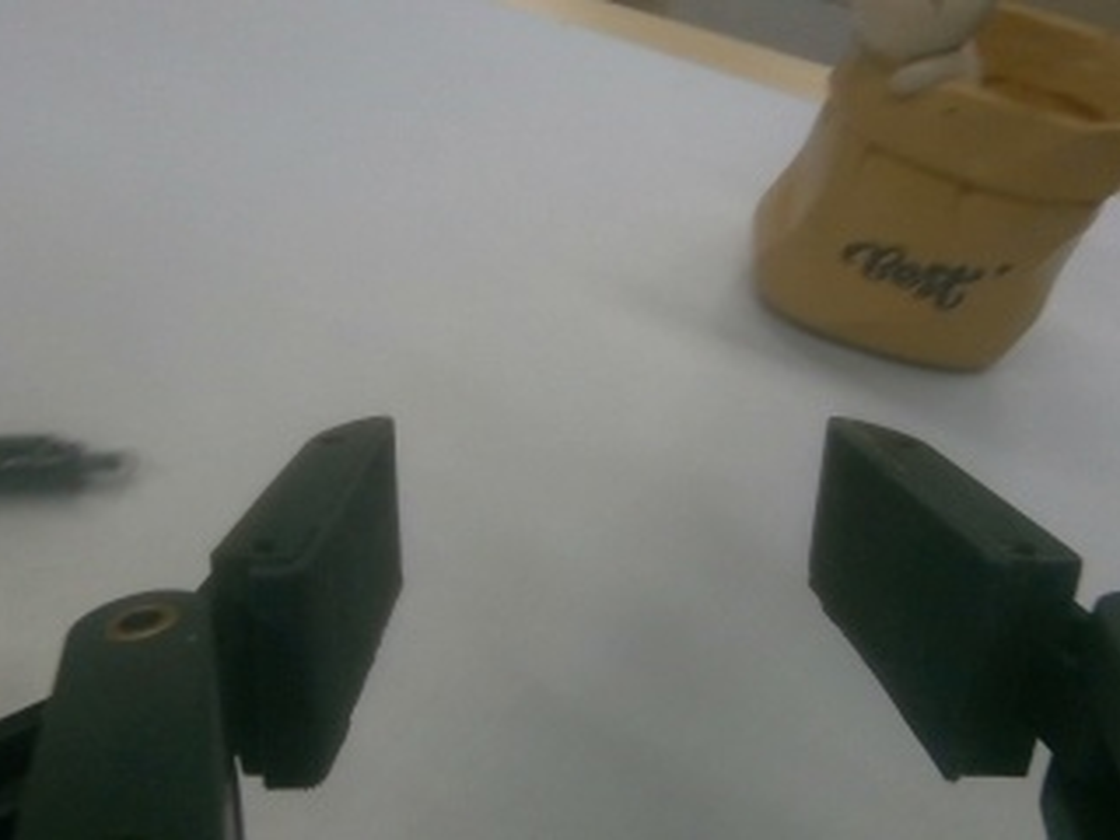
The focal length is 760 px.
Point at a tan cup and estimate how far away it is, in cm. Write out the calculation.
Pixel: (936, 197)
Edge pixels: (832, 87), (1067, 252)
Size in pixels = √((1067 − 832)² + (252 − 87)²) = 287 px
Real size ≈ 7.1 cm
Distance from the camera = focal length × real size / size in pixels = 760 × 7.1 / 287 = 18.8 cm
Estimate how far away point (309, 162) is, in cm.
27.3
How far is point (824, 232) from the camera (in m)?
0.203
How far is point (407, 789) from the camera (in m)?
0.137
